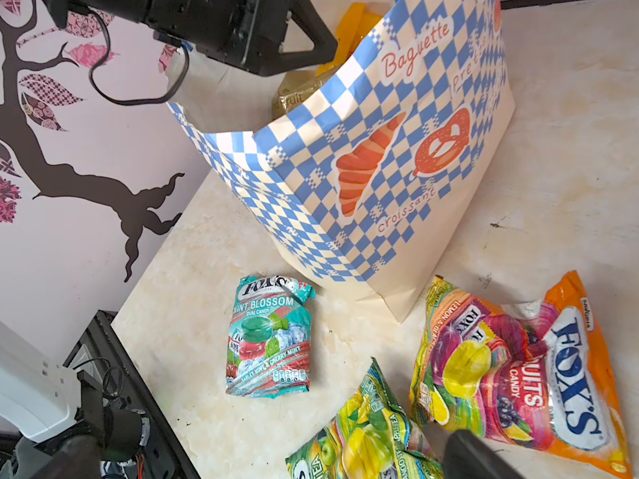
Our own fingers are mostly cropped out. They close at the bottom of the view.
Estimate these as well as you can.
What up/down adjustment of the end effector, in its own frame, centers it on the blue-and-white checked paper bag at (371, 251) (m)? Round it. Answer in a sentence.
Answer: The TCP, moving up or down in the gripper frame to center on the blue-and-white checked paper bag at (371, 251), needs to go 0.05 m down.
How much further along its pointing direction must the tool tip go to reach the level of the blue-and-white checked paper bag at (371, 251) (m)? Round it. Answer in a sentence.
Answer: For the fingertips to be even with the blue-and-white checked paper bag at (371, 251), the arm must advance 0.20 m.
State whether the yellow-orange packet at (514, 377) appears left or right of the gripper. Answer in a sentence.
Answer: To reach the yellow-orange packet at (514, 377), the hand has to go right.
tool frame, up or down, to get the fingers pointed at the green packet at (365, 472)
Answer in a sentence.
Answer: To aim directly at the green packet at (365, 472), the end effector must shift, in its own frame, down.
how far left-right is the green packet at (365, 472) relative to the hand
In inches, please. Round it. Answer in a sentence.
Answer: Seen from the wrist camera, the green packet at (365, 472) is offset from the fingertips by 3 in right.
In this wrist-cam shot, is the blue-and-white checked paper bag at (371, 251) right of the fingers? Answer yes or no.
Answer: yes
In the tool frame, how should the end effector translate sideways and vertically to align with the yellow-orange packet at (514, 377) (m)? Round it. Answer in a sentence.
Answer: The in-plane displacement from the gripper axis to the yellow-orange packet at (514, 377) amounts to 0.18 m right and 0.11 m down.
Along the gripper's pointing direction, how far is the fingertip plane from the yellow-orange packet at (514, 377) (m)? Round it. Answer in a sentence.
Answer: The fingertips would draw even with the yellow-orange packet at (514, 377) after a forward move of 0.13 m.
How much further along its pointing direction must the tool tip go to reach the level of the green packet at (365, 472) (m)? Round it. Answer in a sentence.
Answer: For the fingertips to be even with the green packet at (365, 472), the arm must advance 0.13 m.
